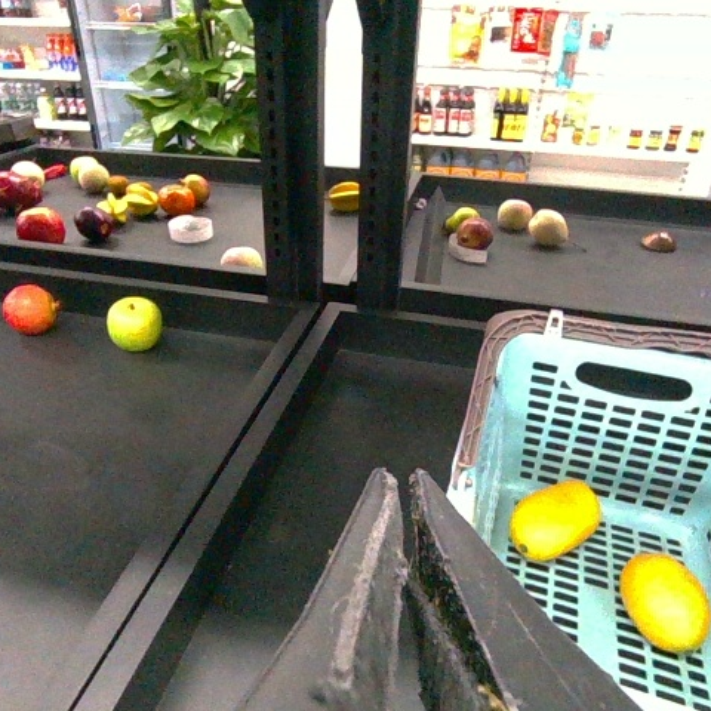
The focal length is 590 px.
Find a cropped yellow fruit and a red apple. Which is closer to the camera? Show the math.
Cropped yellow fruit: pixel (560, 514), depth ≈ 57.0 cm
Red apple: pixel (37, 222), depth ≈ 124.1 cm
Compare the depths: 57.0 < 124.1
Closer: cropped yellow fruit
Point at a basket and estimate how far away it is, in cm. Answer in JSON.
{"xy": [695, 451], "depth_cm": 59.1}
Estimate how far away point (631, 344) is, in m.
0.41
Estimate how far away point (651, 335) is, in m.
0.41
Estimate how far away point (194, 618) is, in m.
0.51
